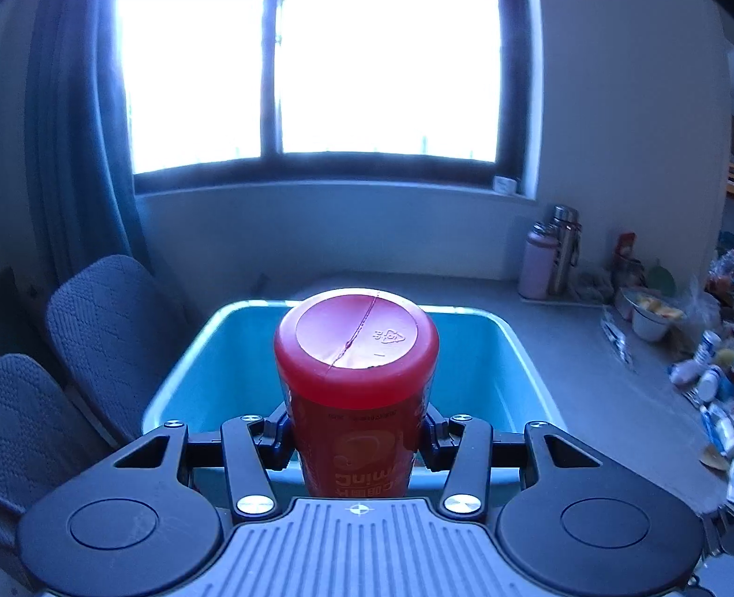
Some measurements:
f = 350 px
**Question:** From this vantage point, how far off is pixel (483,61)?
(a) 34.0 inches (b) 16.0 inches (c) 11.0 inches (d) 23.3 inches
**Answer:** a

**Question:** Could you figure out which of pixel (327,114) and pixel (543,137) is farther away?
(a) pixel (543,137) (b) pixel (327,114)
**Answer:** b

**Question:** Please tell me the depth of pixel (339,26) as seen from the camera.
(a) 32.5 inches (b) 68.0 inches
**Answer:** a

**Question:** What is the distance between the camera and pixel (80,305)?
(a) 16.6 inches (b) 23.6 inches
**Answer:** b

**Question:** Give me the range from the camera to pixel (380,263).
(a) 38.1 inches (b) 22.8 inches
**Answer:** a

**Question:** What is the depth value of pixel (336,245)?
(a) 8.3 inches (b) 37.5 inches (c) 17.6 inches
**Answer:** b

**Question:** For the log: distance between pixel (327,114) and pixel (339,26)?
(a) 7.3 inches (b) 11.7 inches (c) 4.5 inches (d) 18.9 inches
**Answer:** b

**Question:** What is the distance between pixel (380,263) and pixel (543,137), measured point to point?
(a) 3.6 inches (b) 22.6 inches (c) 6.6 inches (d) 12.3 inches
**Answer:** b

